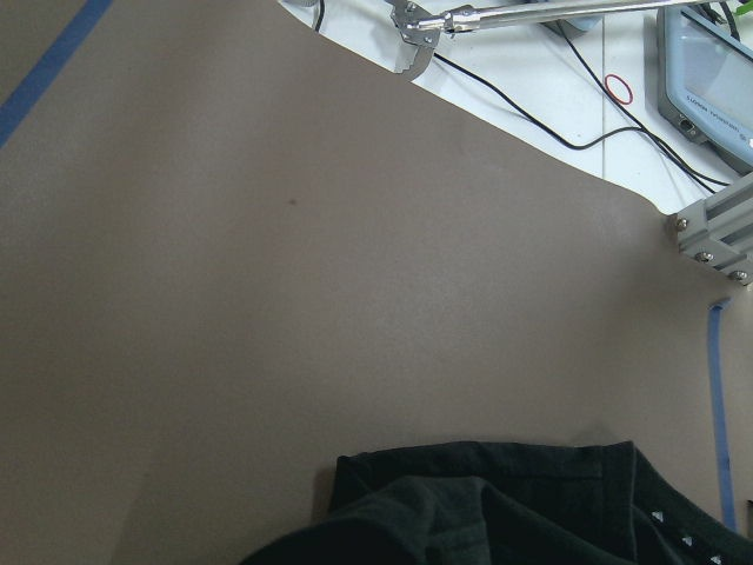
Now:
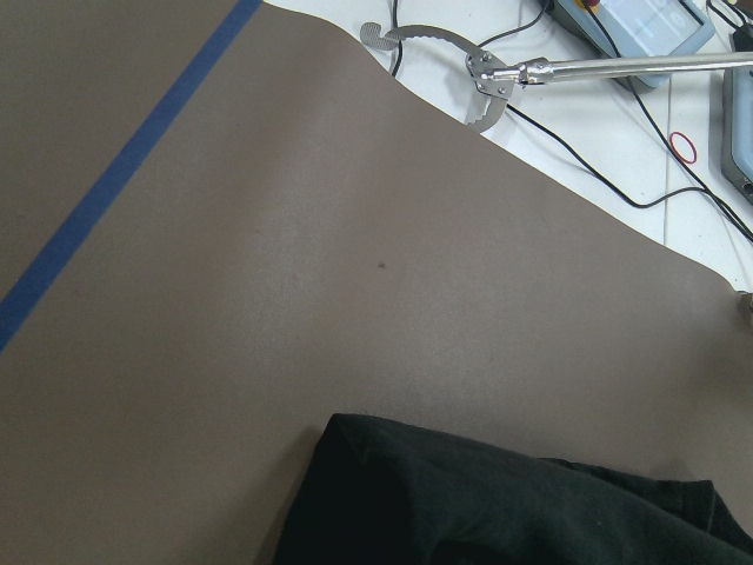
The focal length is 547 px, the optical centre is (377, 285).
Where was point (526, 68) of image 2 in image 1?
[451, 17]
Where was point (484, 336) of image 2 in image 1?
[403, 266]
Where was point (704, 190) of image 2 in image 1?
[641, 129]
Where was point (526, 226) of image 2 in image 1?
[444, 159]
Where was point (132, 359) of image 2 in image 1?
[27, 304]
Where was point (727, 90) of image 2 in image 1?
[660, 30]
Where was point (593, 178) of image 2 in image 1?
[528, 122]
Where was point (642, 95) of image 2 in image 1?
[574, 40]
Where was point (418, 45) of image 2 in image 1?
[341, 1]
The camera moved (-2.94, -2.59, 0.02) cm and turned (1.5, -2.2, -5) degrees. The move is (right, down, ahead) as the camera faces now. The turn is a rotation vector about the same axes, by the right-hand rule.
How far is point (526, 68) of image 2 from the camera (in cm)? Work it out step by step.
Match in image 1: (451, 17)
Lens distortion: small
With the camera's turn undone = (451, 17) rotated by (-1.5, 2.2, 5) degrees = (494, 41)
Disparity in x = 494 - 526 = -32 px
Pixels from centre = 494 - 377 = 117 px
Depth = (focal length · move right - pixels from centre · move ahead) / disparity = (547 · (-2.94) - 117 · 0.02) / (-32) = (-1608.18 - 2.34) / (-32) = -1610.52 / (-32) = 50.3 cm
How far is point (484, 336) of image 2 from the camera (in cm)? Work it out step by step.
Match in image 1: (403, 266)
Lens distortion: small
With the camera's turn undone = (403, 266) rotated by (-1.5, 2.2, 5) degrees = (425, 284)
Disparity in x = 425 - 484 = -59 px
Pixels from centre = 425 - 377 = 48 px
Depth = (focal length · move right - pixels from centre · move ahead) / disparity = (547 · (-2.94) - 48 · 0.02) / (-59) = (-1608.18 - 0.96) / (-59) = -1609.14 / (-59) = 27.3 cm
